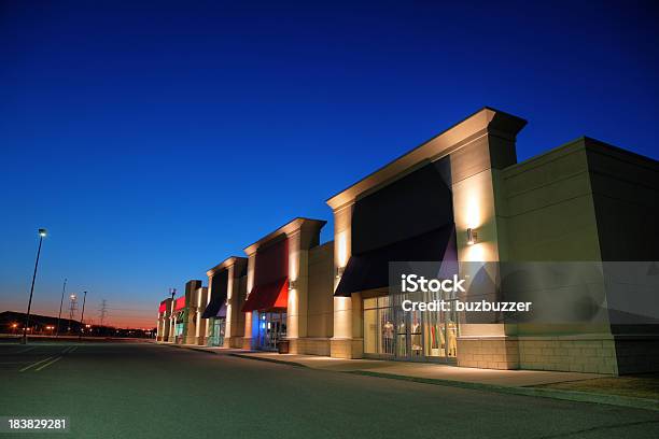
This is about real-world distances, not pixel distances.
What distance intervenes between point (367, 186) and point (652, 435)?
1781cm

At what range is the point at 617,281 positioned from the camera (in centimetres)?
1234

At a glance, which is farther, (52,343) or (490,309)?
(52,343)

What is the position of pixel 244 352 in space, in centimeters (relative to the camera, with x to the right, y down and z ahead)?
(-559, 880, 3031)

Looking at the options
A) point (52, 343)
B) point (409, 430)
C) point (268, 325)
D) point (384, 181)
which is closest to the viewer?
point (409, 430)

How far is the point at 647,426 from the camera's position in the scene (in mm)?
5934

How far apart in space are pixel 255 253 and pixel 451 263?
23.3m

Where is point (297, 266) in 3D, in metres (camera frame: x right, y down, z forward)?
(-1.99, 2.93, 28.69)

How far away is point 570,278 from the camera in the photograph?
1294 centimetres

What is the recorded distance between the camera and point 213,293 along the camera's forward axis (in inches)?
1930

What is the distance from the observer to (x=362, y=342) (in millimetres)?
22266

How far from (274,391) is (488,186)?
9747 mm

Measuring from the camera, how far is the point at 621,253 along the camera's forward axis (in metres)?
12.7

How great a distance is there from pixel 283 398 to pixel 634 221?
11.3 metres

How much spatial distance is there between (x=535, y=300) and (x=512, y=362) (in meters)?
1.97

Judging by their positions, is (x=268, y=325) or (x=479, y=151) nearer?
(x=479, y=151)

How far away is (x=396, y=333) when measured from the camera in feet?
66.3

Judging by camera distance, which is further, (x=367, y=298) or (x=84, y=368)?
(x=367, y=298)

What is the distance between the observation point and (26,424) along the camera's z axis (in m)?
6.12

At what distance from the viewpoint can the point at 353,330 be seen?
2225cm

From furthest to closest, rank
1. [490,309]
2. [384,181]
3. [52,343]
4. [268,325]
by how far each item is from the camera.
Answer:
[52,343], [268,325], [384,181], [490,309]

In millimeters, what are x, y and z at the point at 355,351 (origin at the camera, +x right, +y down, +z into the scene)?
(1270, 6349, 22047)

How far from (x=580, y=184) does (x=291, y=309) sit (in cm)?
1946
